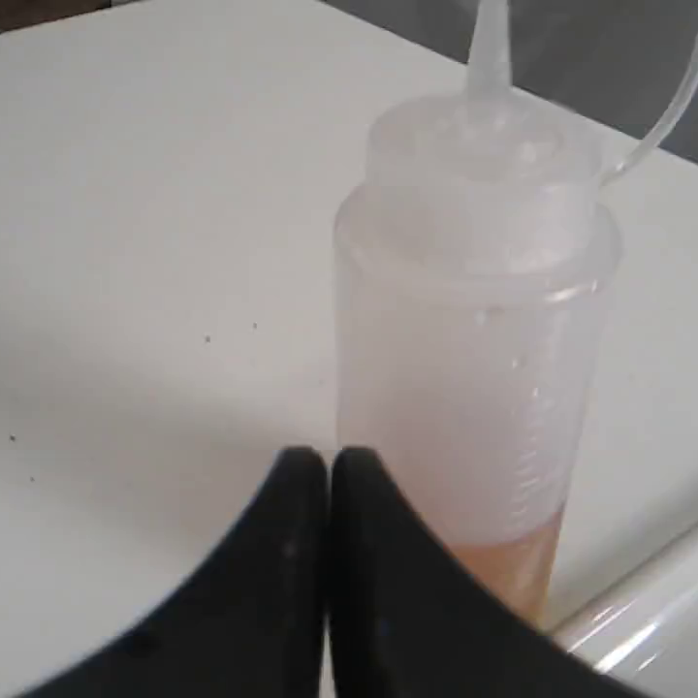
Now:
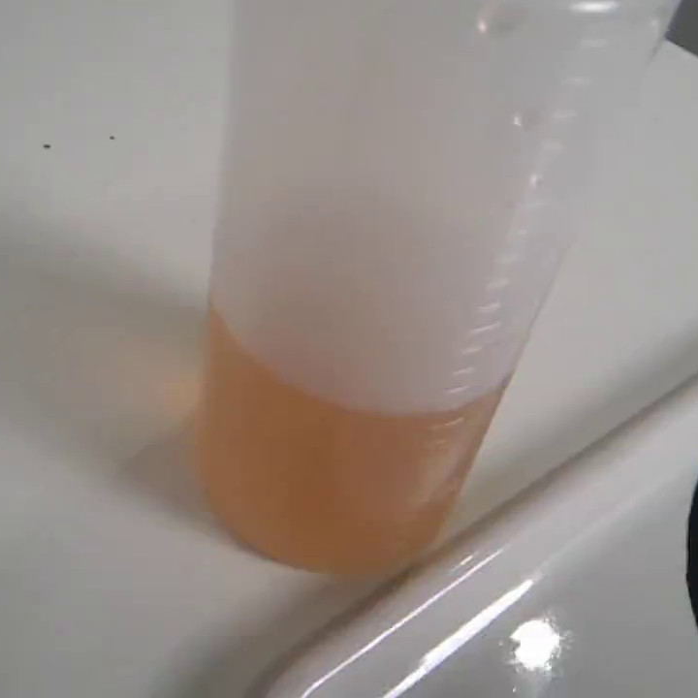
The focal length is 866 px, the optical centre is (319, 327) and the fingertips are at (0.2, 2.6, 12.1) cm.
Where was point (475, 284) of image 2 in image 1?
[512, 457]
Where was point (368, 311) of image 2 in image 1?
[444, 479]
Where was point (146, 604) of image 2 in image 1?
out of view
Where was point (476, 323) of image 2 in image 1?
[519, 481]
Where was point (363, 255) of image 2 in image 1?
[434, 445]
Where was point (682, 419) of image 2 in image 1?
out of view
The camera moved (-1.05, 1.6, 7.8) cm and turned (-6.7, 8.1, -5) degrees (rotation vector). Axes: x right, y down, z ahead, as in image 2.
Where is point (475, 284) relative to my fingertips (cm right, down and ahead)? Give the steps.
Match in image 1: (512, 457)
Lens distortion: small
Corrected for the turn = (512, 457) rotated by (6.7, -8.1, 5) degrees = (378, 364)
Parallax in x = 378 − 475 = -97 px
Pixels from centre = 378 − 319 = 59 px
Depth = (focal length × move right − pixels from centre × move ahead) ÷ parallax = (866 × (-1.05) − 59 × 7.8) ÷ (-97) = (-909.3 − 460.2) ÷ (-97) = -1369.5 ÷ (-97) = 14.1 cm
Right of the camera = (x − centre x) × depth ÷ focal length = (475 − 319) × 14.1 ÷ 866 = 2.5 cm
Down from the camera = (y − centre y) × depth ÷ focal length = (284 − 327) × 14.1 ÷ 866 = -0.7 cm
From the fingertips = (right, down, depth) − fingertips = (2.5, -0.7, 14.1) − (0.2, 2.6, 12.1) = (2.3, -3.3, 2.0) cm
Would the fingertips close on that exact spot? no
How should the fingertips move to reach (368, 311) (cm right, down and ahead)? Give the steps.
Match in image 1: (444, 479)
Lens distortion: small
Corrected for the turn = (444, 479) rotated by (6.7, -8.1, 5) degrees = (311, 380)
Parallax in y = 380 − 311 = 69 px
Pixels from centre = 380 − 327 = 53 px
Depth = (focal length × move down − pixels from centre × move ahead) ÷ parallax = (866 × 1.6 − 53 × 7.8) ÷ 69 = (1385.6 − 413.4) ÷ 69 = 972.2 ÷ 69 = 14.1 cm
Right of the camera = (x − centre x) × depth ÷ focal length = (368 − 319) × 14.1 ÷ 866 = 0.8 cm
Down from the camera = (y − centre y) × depth ÷ focal length = (311 − 327) × 14.1 ÷ 866 = -0.3 cm
From the fingertips = (right, down, depth) − fingertips = (0.8, -0.3, 14.1) − (0.2, 2.6, 12.1) = (0.6, -2.9, 2.0) cm
Would the fingertips close on that exact spot? no
